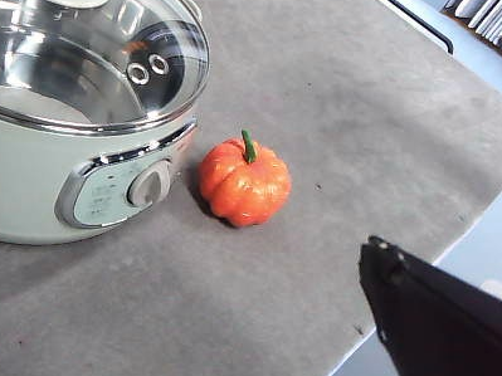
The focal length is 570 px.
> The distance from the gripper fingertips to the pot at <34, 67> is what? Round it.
roughly 0.42 m
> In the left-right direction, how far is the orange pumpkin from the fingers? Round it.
right by 0.06 m
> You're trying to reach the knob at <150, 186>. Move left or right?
left
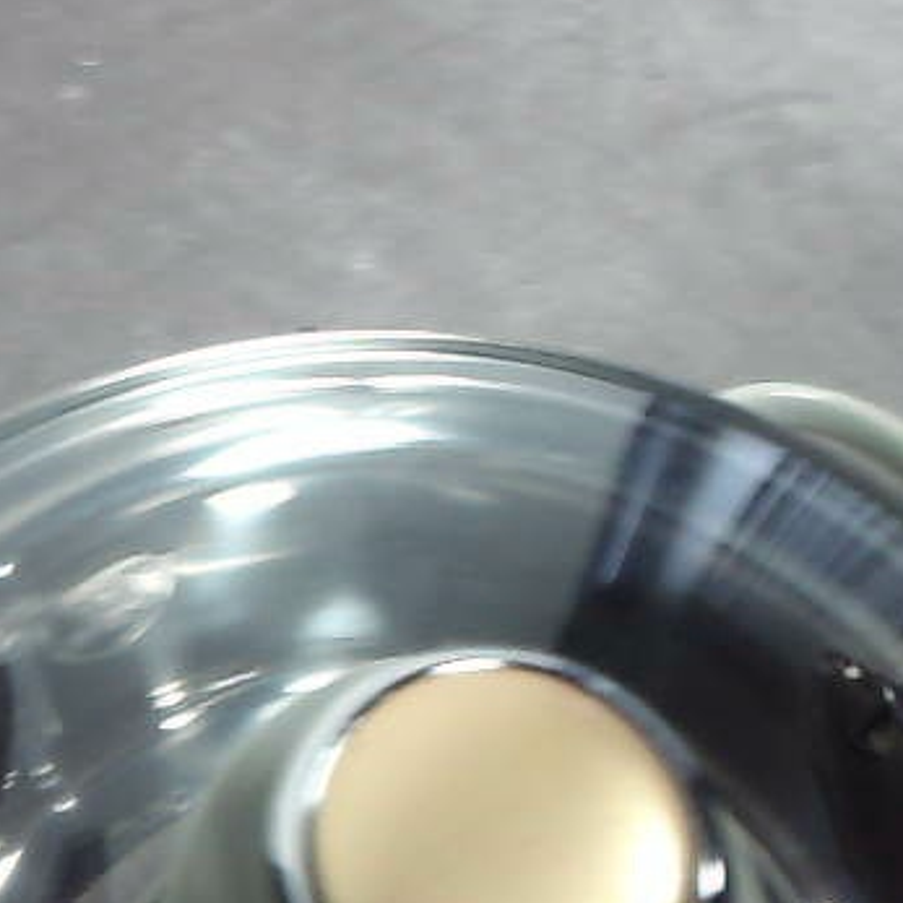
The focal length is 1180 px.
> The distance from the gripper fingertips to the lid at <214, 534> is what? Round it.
roughly 0.10 m
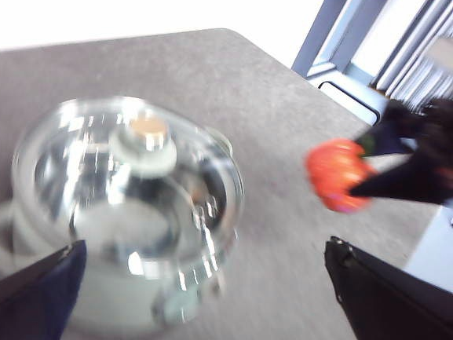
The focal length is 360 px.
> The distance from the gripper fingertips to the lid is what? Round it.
roughly 0.40 m
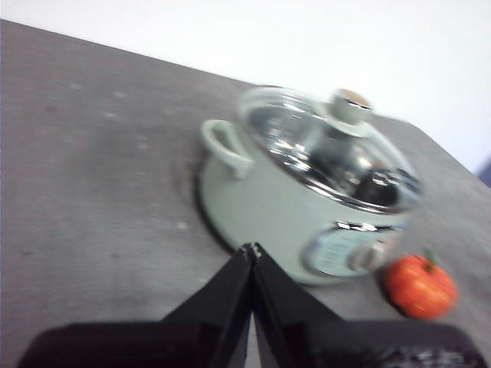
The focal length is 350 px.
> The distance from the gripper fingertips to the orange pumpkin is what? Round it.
roughly 0.36 m
